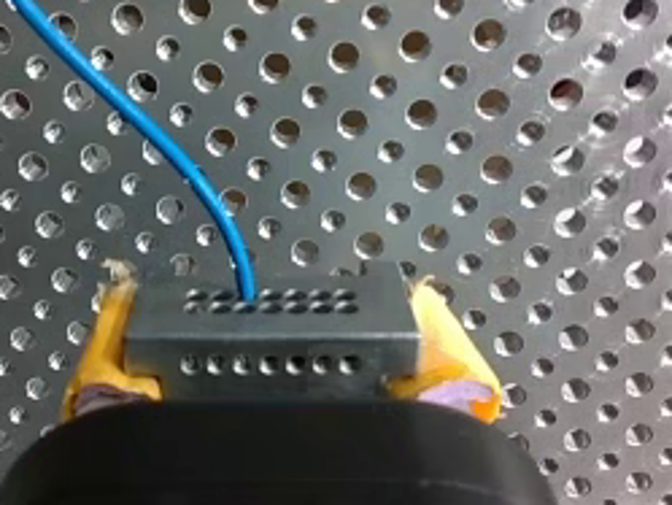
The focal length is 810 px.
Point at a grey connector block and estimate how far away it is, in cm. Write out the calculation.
Pixel: (311, 344)
Edge pixels: (127, 349), (414, 326)
Size in the image = sqrt((414 - 127)^2 + (349 - 326)^2) = 288 px
Actual size: about 4.2 cm
Depth = focal length * actual size / size in the image = 810 * 4.2 / 288 = 11.8 cm
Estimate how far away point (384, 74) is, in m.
0.235
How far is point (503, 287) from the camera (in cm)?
26.0
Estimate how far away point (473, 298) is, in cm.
25.9
